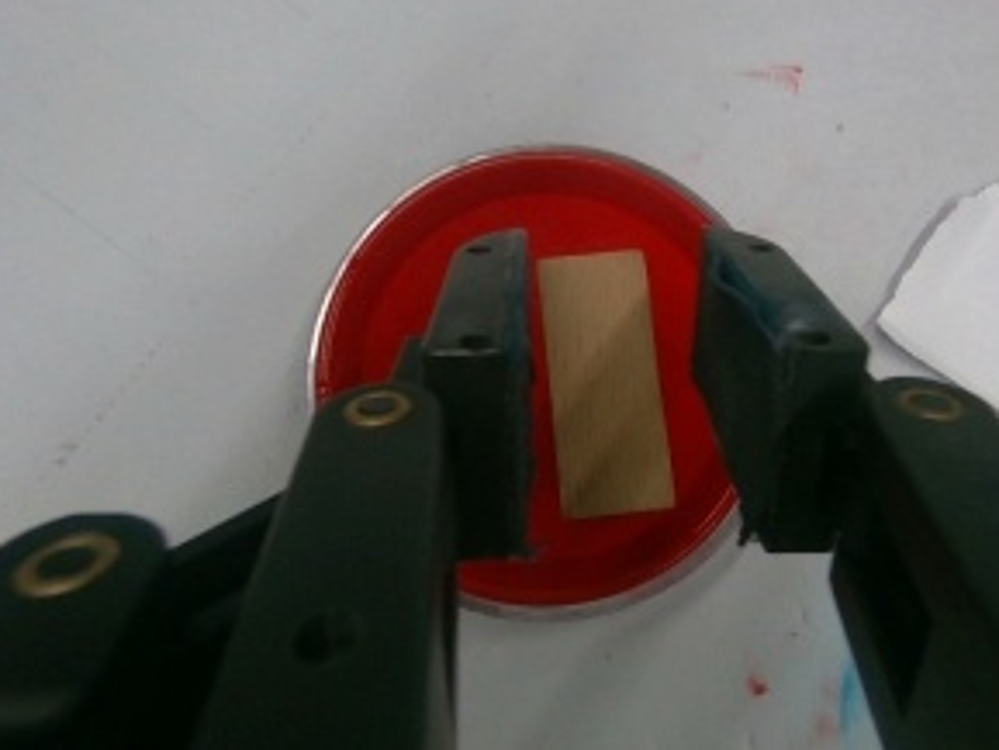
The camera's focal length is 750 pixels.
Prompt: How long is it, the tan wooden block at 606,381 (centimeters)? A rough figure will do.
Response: Estimated 3 centimeters.

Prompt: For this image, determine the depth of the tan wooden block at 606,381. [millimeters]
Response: The camera is 92 millimeters from the tan wooden block at 606,381.

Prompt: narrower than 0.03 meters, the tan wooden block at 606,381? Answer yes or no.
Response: yes

